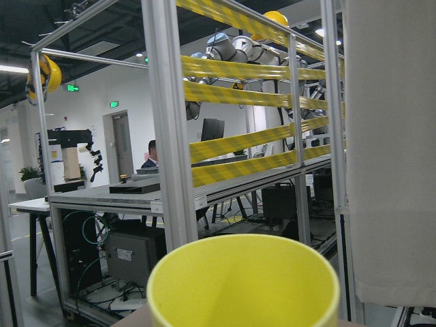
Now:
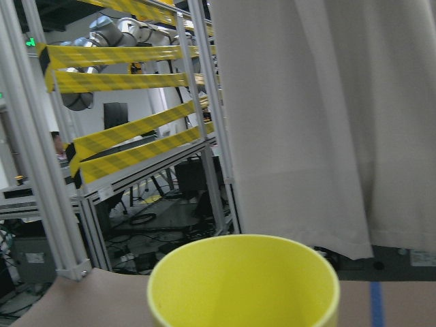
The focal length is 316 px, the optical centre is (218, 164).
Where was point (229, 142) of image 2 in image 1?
[347, 166]
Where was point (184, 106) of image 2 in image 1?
[285, 128]
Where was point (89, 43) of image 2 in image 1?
[204, 57]
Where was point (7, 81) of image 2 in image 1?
[153, 59]
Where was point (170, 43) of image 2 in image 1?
[279, 64]
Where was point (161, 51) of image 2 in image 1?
[270, 70]
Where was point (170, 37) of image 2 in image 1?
[280, 58]
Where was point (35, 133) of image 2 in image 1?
[170, 117]
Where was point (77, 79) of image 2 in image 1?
[191, 88]
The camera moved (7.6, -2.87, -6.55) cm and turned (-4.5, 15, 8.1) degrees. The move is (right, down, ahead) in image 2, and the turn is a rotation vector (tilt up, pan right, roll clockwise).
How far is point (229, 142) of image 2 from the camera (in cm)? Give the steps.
Same point in image 1: (347, 166)
Lens distortion: small
Without the rotation = (347, 166) rotated by (4.5, -15, -8.1) degrees = (256, 130)
Shift in x = 256 - 229 = 27 px
Pixels from centre = 256 - 218 = 38 px
Depth = (focal length · move right - pixels from centre · move ahead) / shift = (316 · 7.6 - 38 · (-6.55)) / 27 = (2401.6 - (-248.9)) / 27 = 2650.5 / 27 = 98.2 cm
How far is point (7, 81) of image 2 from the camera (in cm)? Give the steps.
Same point in image 1: (153, 59)
Lens distortion: small
Without the rotation = (153, 59) rotated by (4.5, -15, -8.1) degrees = (37, 36)
Shift in y = 36 - 81 = -45 px
Pixels from centre = 36 - 164 = -128 px
Depth = (focal length · move down - pixels from centre · move ahead) / shift = (316 · (-2.87) - (-128) · (-6.55)) / (-45) = (-906.92 - 838.4) / (-45) = -1745.32 / (-45) = 38.8 cm
